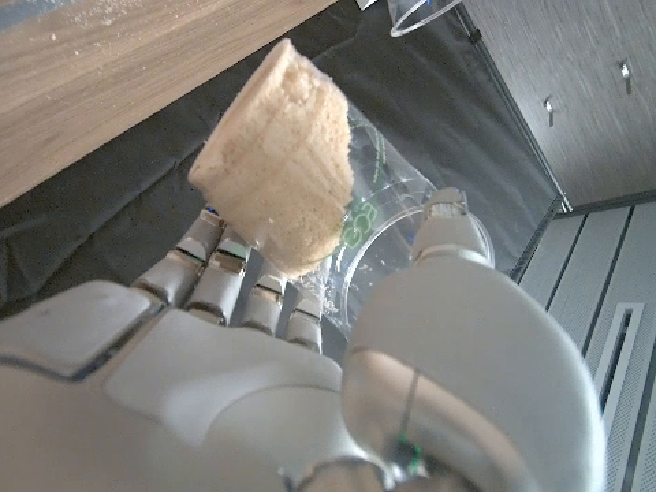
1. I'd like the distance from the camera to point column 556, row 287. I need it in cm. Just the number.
180.6
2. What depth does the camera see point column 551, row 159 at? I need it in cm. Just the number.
206.0
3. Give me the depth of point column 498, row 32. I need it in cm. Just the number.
181.9
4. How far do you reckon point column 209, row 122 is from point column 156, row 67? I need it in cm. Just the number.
15.2
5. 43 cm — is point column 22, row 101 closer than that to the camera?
yes
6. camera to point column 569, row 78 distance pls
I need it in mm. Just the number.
1785
